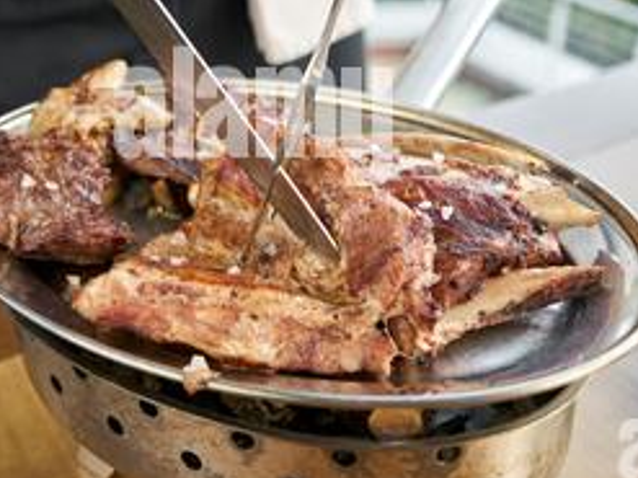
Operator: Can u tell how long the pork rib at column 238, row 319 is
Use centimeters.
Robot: Roughly 12.2cm
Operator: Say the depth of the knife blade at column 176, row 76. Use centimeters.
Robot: Roughly 71.0cm
